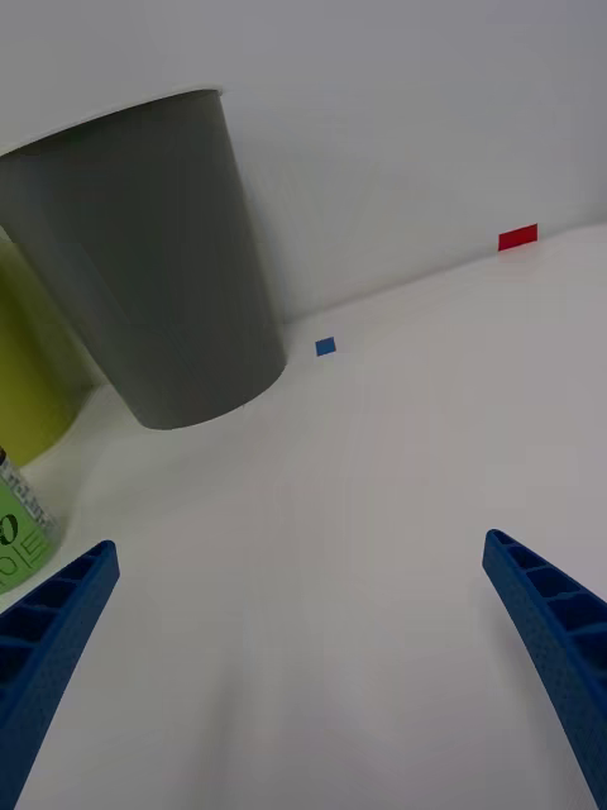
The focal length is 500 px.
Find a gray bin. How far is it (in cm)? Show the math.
Position in the image: (151, 241)
Edges: (99, 119), (178, 426)
Apparent size = sqrt((178 - 99)^2 + (426 - 119)^2) = 317 px
Physical size ≈ 22.9 cm
Distance = focal length * physical size / apparent size = 500 * 22.9 / 317 = 36.1 cm
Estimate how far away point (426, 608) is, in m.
0.208
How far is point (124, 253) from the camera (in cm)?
34.2
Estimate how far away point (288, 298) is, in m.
0.568
